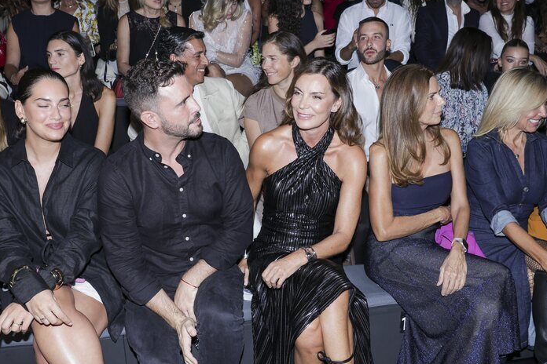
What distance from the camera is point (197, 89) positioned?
11.9ft

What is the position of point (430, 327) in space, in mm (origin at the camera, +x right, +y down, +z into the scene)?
(700, 651, 2603)

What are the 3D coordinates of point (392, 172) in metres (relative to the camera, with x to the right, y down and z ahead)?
(0.57, -0.05, 2.79)

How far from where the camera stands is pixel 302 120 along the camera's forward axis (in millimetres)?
2687

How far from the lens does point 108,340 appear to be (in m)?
2.48

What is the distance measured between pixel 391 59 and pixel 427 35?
0.49 metres

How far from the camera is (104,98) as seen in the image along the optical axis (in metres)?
3.76

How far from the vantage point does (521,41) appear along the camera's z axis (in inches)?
156

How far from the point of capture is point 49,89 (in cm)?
250

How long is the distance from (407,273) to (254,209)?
2.52 ft

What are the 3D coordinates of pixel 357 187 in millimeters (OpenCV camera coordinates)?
(388, 27, 2701)

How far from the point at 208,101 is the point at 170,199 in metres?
1.32

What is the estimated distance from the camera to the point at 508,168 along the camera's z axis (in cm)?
293

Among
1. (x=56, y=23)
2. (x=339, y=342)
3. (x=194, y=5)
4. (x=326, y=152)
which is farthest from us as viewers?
(x=194, y=5)

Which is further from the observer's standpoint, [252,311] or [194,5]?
[194,5]

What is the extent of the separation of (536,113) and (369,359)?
4.87 feet

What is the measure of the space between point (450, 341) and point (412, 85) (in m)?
1.18

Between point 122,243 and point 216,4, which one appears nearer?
point 122,243

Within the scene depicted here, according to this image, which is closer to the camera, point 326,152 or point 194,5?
point 326,152

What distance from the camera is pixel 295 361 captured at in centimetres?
244

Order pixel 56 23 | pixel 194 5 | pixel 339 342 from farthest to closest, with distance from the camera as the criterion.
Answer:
pixel 194 5
pixel 56 23
pixel 339 342

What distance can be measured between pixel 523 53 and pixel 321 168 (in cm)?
206

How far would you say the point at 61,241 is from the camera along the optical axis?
97.1 inches
